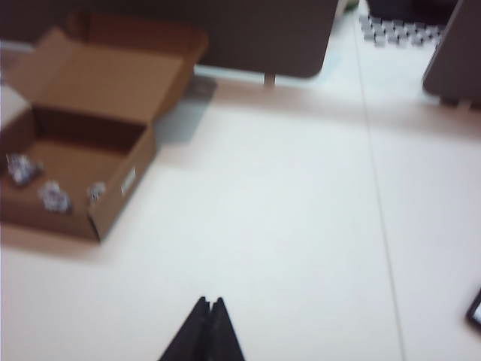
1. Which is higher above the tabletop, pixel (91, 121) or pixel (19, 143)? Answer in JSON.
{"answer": "pixel (91, 121)"}
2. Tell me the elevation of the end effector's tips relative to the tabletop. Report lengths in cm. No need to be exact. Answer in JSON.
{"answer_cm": 28}
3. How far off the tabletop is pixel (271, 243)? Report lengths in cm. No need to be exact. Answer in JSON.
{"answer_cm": 0}
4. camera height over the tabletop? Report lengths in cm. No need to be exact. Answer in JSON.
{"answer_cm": 38}
